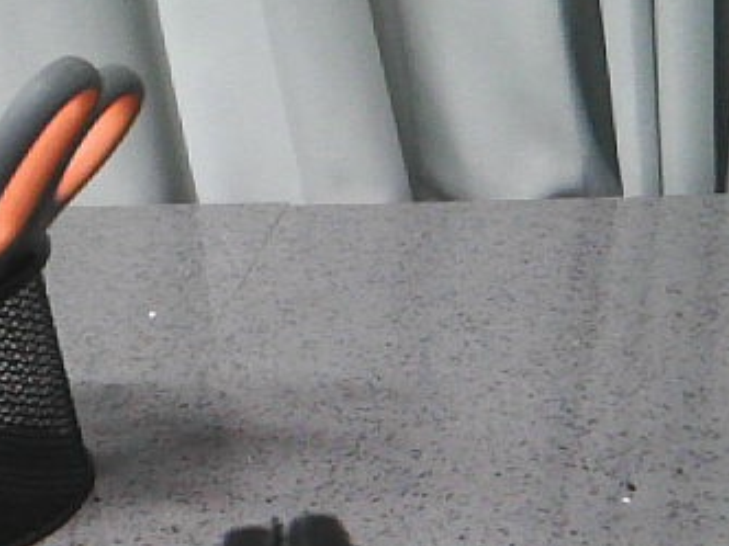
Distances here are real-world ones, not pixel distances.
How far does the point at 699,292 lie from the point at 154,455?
9.69 inches

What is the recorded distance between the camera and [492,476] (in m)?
0.374

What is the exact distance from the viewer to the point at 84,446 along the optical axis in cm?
39.8

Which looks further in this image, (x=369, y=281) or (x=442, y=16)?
(x=442, y=16)

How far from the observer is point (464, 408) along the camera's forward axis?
41.4 cm

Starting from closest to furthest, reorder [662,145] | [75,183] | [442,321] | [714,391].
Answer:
[75,183]
[714,391]
[442,321]
[662,145]

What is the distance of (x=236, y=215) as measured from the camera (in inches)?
23.96

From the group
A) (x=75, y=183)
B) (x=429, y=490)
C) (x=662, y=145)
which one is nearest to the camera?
(x=75, y=183)

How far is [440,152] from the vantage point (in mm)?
638

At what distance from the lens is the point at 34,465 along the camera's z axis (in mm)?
360

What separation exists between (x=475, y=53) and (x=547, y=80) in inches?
1.66

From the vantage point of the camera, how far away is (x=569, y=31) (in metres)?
0.591

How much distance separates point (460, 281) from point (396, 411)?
0.368ft

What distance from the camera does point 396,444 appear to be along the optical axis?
0.397 metres

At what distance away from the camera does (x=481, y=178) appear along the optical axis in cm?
63.8

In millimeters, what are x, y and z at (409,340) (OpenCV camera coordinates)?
(19, 29, 466)

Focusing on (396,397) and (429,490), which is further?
(396,397)

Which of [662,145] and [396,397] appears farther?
[662,145]

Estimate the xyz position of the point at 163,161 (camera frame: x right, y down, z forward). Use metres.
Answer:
(-0.124, -0.069, 0.658)

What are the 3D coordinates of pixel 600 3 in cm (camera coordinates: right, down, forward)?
(12.4, -14.2, 58.8)

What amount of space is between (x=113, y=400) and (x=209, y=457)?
0.218 feet

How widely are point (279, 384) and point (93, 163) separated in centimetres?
14.5

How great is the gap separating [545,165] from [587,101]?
0.041 meters
